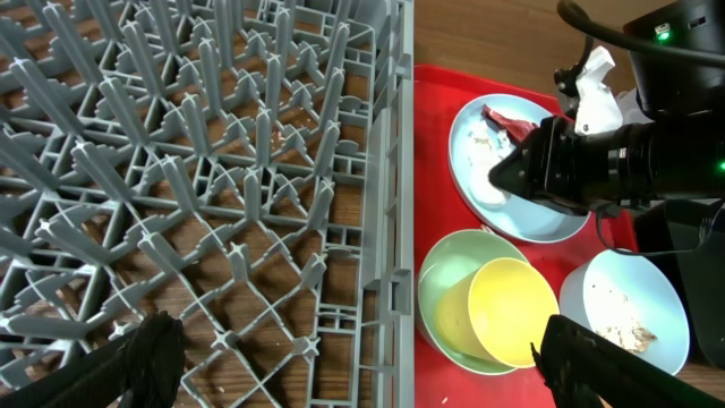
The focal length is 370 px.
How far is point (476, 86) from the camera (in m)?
0.454
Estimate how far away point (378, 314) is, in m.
0.288
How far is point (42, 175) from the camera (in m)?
0.265
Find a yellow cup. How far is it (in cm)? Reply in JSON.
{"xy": [494, 309], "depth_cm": 32.0}
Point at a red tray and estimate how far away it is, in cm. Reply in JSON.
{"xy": [446, 88], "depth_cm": 44.9}
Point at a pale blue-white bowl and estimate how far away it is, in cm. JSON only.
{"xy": [522, 219], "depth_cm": 39.9}
